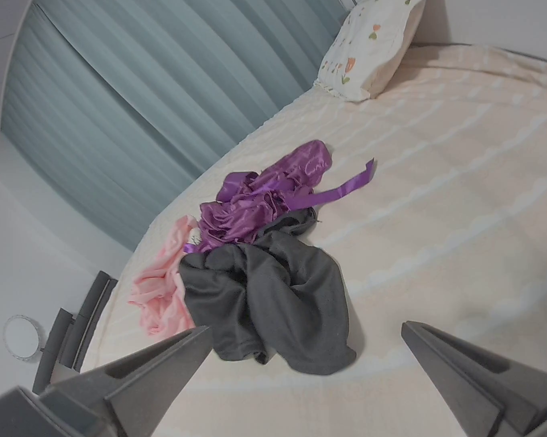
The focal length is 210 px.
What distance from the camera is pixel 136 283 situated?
310 mm

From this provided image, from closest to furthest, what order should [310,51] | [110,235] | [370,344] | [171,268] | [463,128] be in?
[370,344], [463,128], [171,268], [310,51], [110,235]

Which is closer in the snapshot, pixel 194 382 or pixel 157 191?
pixel 194 382

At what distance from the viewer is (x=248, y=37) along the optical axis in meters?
1.05

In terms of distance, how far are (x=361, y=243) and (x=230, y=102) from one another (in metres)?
1.46

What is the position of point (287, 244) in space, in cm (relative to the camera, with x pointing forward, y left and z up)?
(26.5, -1.8, -3.4)

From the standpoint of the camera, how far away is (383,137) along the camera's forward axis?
1.028 feet

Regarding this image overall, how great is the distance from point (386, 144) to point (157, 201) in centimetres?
218.7

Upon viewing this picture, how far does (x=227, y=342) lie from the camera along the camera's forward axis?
23.2cm

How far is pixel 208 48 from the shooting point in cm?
110.4

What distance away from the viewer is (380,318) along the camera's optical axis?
157 mm

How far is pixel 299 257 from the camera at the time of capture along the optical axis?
248 millimetres

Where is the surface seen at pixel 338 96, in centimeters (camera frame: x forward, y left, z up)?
(56.1, -19.1, 37.7)

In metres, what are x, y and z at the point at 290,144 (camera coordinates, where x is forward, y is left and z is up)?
(0.579, -0.045, 0.214)

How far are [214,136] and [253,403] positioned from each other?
5.341ft

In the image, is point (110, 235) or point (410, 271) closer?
point (410, 271)

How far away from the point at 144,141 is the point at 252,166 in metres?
1.42

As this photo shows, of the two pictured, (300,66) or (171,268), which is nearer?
(171,268)

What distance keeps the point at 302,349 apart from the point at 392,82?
59.5cm

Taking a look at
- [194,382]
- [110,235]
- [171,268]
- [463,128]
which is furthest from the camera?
[110,235]

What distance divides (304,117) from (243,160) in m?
0.29

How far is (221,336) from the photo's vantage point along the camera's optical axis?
237mm

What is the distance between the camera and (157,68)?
1.18m
